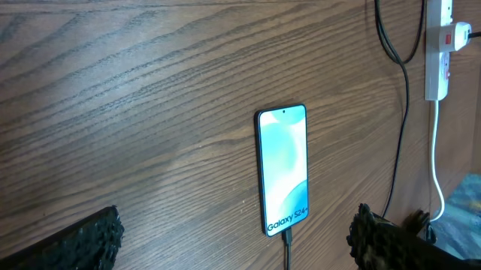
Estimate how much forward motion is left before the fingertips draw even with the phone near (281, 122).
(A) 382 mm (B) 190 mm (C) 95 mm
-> B
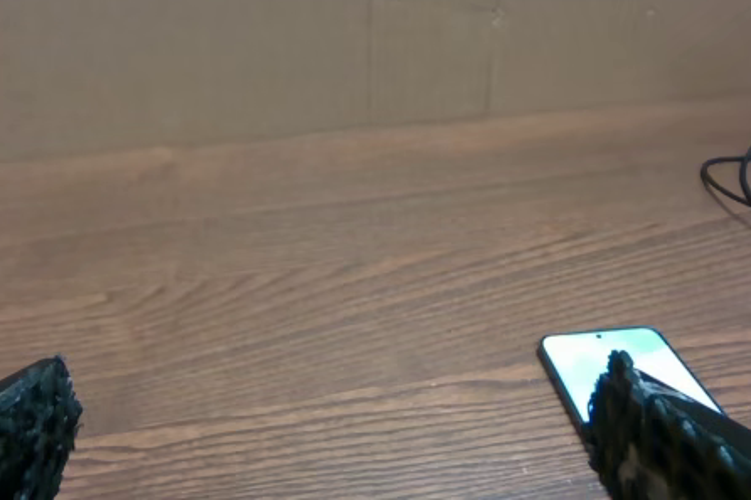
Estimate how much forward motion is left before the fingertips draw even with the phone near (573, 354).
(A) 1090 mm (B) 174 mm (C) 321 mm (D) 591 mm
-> B
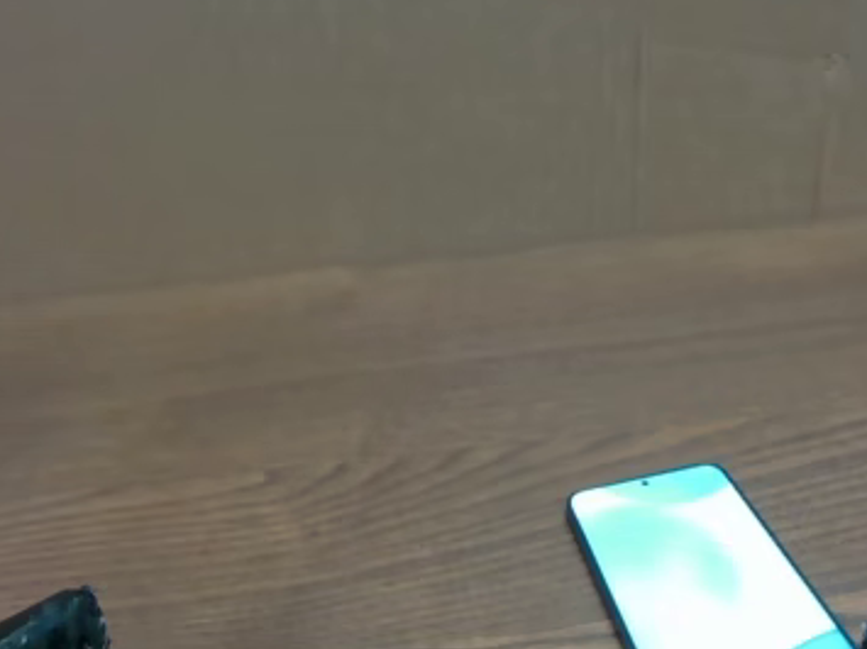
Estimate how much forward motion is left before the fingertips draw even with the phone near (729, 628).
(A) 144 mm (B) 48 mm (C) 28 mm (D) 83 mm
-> A
